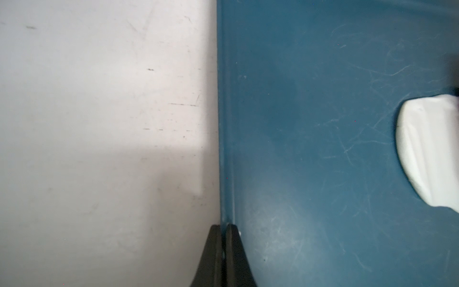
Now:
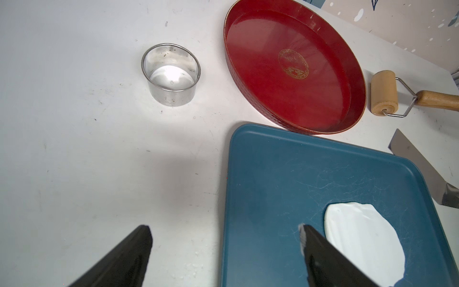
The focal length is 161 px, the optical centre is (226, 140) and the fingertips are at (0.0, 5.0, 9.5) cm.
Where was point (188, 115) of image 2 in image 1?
out of view
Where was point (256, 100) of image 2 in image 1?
out of view
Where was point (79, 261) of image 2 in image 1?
out of view
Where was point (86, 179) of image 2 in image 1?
out of view
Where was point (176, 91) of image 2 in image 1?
out of view
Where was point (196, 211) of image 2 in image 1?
[161, 138]
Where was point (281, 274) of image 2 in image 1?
[325, 215]
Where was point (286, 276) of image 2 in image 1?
[334, 217]
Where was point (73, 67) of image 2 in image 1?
out of view
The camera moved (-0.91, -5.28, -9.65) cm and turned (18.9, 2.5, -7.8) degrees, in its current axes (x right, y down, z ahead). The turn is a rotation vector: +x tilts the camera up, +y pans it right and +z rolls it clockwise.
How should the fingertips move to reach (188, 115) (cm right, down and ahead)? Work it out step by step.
Match in image 1: out of view, so can't triangulate
Depth by eye ≈ 22.6 cm
Right of the camera ≈ -5.3 cm
Down from the camera ≈ -3.2 cm
Offset = (right, down, depth) - fingertips = (-5.3, -3.2, 22.6) - (0.0, 5.0, 9.5) = (-5.3, -8.2, 13.1) cm
Would closing now pinch that exact spot? no
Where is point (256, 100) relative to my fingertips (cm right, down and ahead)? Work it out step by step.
Match in image 1: out of view, so can't triangulate
Depth by eye ≈ 23.8 cm
Right of the camera ≈ 4.4 cm
Down from the camera ≈ -5.4 cm
Offset = (right, down, depth) - fingertips = (4.4, -5.4, 23.8) - (0.0, 5.0, 9.5) = (4.4, -10.4, 14.3) cm
Would closing now pinch that exact spot? no
